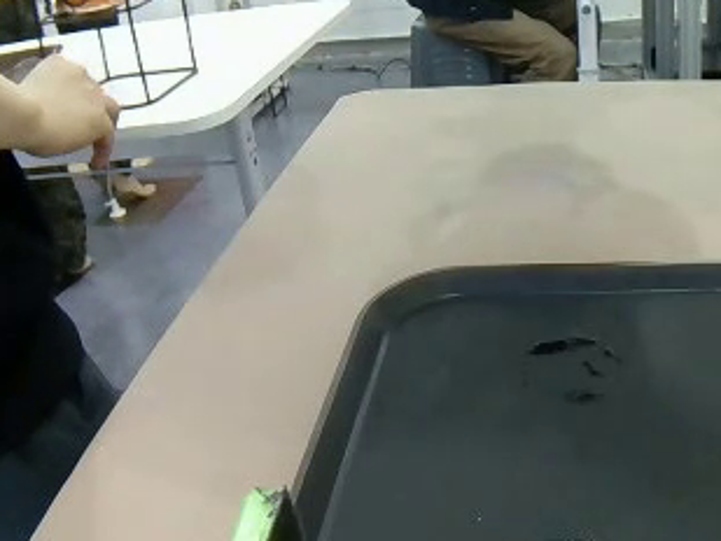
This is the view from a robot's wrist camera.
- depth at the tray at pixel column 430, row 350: 45.8 cm
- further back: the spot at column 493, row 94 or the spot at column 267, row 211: the spot at column 493, row 94
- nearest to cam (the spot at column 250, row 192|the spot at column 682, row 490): the spot at column 682, row 490
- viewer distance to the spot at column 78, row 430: 62.5 cm
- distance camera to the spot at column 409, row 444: 39.6 cm
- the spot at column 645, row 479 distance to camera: 34.7 cm
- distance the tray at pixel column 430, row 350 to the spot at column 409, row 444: 7.5 cm
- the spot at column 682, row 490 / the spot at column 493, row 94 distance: 57.5 cm
